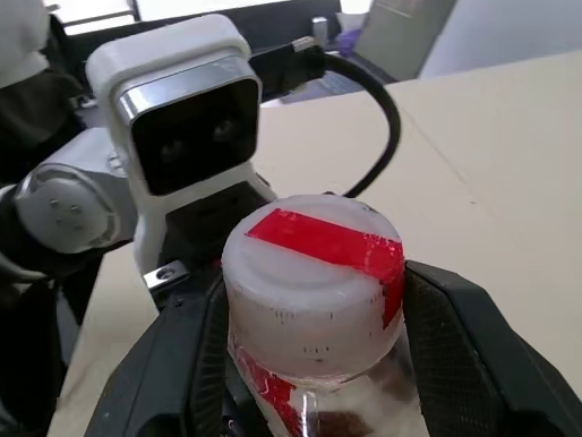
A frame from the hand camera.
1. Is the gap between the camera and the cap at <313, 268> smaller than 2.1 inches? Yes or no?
No
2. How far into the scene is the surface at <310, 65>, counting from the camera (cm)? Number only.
17.1
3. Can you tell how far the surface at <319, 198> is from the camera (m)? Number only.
0.110
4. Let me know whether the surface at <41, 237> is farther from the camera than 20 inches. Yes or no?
No
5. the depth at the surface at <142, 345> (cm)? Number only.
7.0
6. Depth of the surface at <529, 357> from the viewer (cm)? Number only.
6.6
